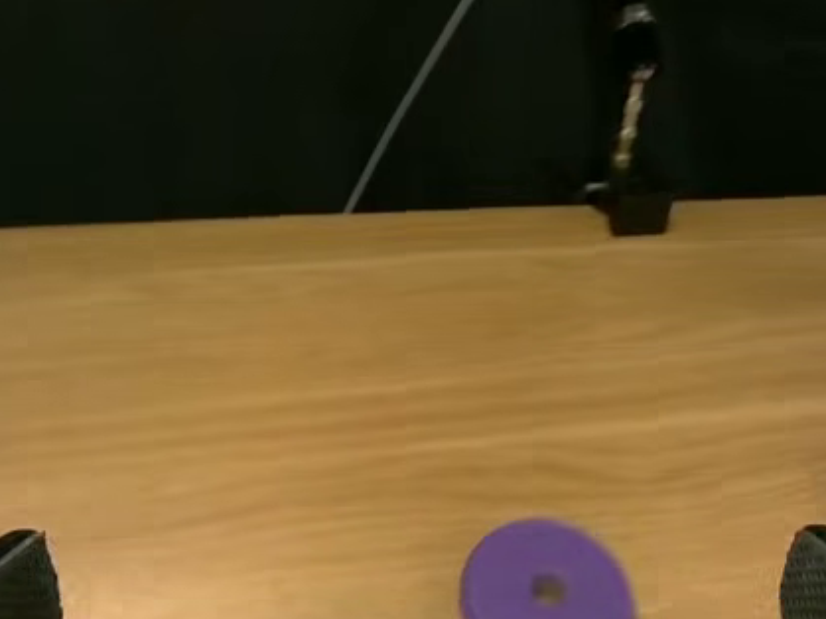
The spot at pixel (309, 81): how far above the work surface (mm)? 60 mm.
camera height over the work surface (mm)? 325 mm.
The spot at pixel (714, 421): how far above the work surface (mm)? 0 mm.
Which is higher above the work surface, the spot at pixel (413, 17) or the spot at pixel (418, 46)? The spot at pixel (413, 17).
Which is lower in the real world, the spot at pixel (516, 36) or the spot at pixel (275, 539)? The spot at pixel (275, 539).
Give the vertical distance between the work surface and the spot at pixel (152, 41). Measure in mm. 97 mm.
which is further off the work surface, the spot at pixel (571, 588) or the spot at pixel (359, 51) The spot at pixel (359, 51).
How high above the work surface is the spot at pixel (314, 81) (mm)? 60 mm.
